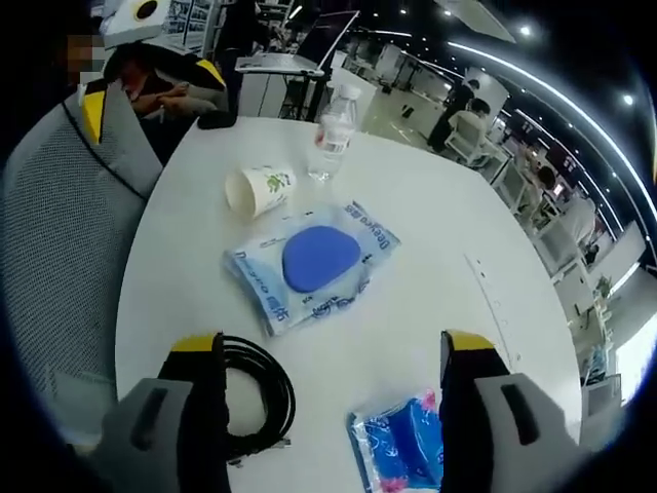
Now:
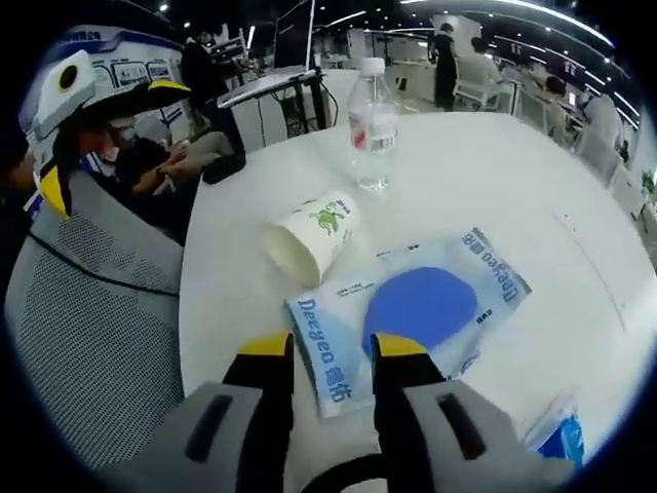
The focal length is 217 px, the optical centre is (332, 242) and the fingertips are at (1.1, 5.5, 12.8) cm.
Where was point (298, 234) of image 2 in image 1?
[252, 183]
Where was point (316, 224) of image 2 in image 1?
[265, 182]
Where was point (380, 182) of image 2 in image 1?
[324, 174]
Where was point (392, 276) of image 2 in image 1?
[301, 230]
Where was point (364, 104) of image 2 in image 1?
[331, 115]
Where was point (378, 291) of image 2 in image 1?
[292, 237]
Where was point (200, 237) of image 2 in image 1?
[179, 164]
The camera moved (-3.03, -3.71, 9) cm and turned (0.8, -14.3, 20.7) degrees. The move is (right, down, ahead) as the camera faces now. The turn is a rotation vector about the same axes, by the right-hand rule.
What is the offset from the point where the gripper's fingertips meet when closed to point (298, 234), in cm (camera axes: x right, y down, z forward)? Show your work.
Match in image 1: (252, 183)
Lens distortion: too large to triangulate
Depth by eye: about 16.5 cm
Right of the camera = (x - centre x) * depth / focal length = (298 - 332) * 16.5 / 217 = -2.6 cm
Down from the camera = (y - centre y) * depth / focal length = (234 - 242) * 16.5 / 217 = -0.6 cm
Offset = (right, down, depth) - fingertips = (-2.6, -0.6, 16.5) - (1.1, 5.5, 12.8) = (-3.7, -6.1, 3.7) cm
Between the fingers? no
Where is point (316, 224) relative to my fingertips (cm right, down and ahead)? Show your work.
Match in image 1: (265, 182)
Lens distortion: too large to triangulate
Depth by eye: about 17.7 cm
Right of the camera = (x - centre x) * depth / focal length = (316 - 332) * 17.7 / 217 = -1.3 cm
Down from the camera = (y - centre y) * depth / focal length = (224 - 242) * 17.7 / 217 = -1.5 cm
Offset = (right, down, depth) - fingertips = (-1.3, -1.5, 17.7) - (1.1, 5.5, 12.8) = (-2.4, -7.0, 4.9) cm
Between the fingers? no
